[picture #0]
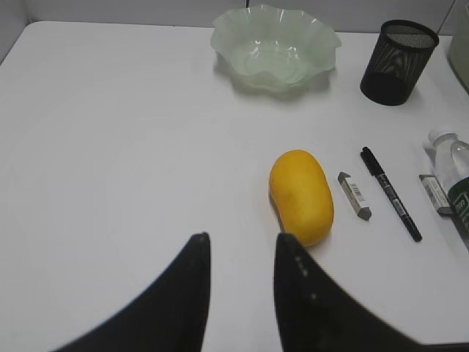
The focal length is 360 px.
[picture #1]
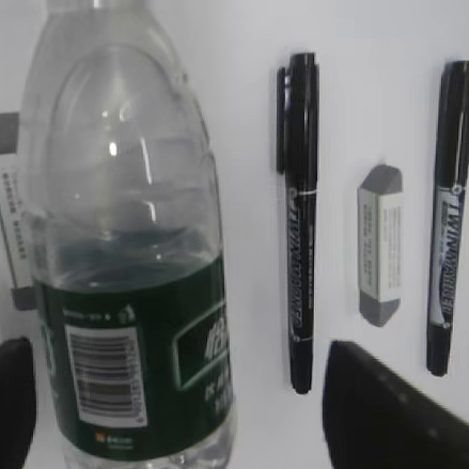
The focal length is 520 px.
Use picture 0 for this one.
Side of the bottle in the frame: right.
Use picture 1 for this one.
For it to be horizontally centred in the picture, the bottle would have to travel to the right.
